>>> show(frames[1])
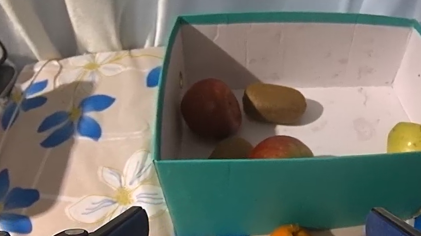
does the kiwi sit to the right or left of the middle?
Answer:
right
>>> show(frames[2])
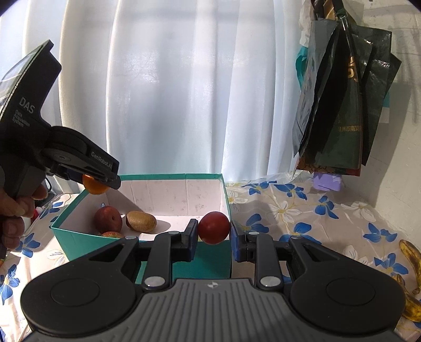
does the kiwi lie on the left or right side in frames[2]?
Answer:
left
